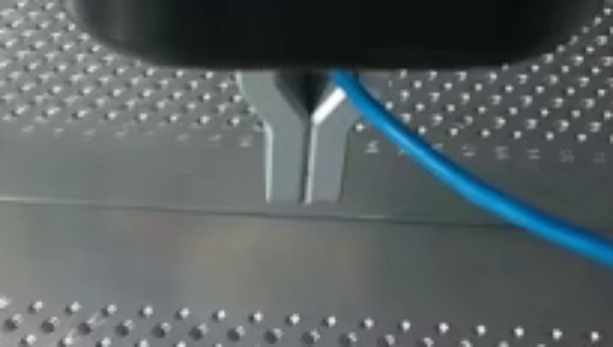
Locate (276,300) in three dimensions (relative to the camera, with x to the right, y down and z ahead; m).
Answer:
(-0.017, 0.070, 0.502)

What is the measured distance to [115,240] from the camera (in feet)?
1.70

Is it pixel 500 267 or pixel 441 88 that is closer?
pixel 500 267

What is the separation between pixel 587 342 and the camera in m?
0.50

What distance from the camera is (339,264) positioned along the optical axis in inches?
20.41

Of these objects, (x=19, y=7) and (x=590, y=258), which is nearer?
(x=590, y=258)

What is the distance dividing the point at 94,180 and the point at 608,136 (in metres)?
0.32

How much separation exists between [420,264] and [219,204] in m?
0.12

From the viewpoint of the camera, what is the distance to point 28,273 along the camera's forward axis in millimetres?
499

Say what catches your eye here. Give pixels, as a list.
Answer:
- blue cable [530,222]

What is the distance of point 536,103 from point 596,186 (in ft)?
0.23

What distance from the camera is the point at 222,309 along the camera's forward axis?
0.50 m

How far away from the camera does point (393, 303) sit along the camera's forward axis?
0.51m

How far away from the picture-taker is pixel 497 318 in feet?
1.66

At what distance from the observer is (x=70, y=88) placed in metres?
0.59

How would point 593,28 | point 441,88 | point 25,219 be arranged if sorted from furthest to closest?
1. point 593,28
2. point 441,88
3. point 25,219

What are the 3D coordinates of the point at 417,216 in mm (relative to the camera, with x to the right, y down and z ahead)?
(65, 25, 543)

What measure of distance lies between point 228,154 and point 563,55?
0.25 meters
